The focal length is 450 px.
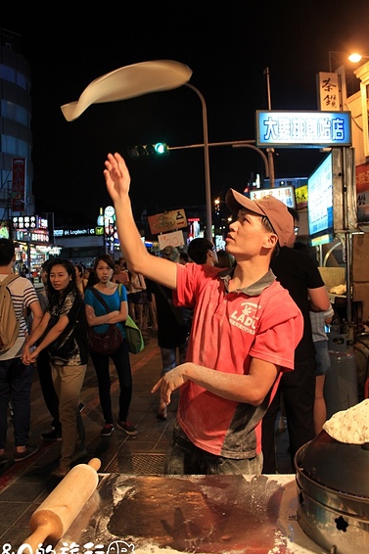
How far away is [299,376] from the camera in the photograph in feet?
12.2

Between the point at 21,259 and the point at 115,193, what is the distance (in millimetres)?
44673

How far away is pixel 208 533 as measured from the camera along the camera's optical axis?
4.98 ft

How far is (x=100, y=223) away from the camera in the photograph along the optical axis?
59522mm

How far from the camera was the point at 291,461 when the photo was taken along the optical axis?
4607 mm

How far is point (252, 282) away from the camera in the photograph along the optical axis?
228 cm

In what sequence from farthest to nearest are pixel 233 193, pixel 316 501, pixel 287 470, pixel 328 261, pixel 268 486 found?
1. pixel 328 261
2. pixel 287 470
3. pixel 233 193
4. pixel 268 486
5. pixel 316 501

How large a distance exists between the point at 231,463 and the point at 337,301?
4.65 meters

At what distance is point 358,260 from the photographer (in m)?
6.03

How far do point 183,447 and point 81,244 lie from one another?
247 ft

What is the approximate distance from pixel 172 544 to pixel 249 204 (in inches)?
59.6

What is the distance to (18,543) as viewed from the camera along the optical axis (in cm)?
340

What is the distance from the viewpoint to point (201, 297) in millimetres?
2393

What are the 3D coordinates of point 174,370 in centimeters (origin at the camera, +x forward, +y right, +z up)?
(191, -4, -40)

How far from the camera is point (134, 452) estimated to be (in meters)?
5.19

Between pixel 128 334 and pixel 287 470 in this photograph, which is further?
pixel 128 334

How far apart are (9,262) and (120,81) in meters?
3.38

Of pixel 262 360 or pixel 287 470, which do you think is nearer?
pixel 262 360

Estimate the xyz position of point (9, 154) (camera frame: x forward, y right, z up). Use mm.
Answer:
(52840, -20775, 14575)

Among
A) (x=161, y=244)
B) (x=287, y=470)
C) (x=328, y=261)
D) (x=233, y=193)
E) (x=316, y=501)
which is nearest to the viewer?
(x=316, y=501)

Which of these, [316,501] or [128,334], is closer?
[316,501]

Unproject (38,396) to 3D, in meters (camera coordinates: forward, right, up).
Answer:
(7.55, -2.44, -2.01)

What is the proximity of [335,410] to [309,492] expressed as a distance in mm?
4022
